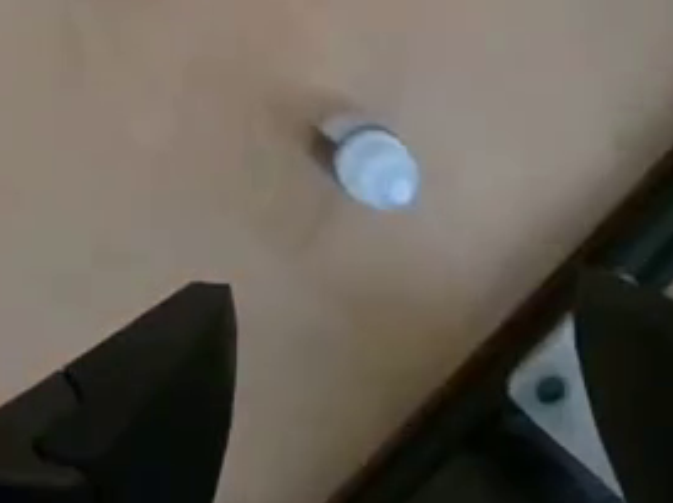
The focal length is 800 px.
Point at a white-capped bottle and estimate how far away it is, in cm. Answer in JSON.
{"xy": [375, 166], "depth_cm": 21.8}
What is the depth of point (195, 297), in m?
0.093
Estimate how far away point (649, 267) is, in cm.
25.4
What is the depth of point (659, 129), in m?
0.259
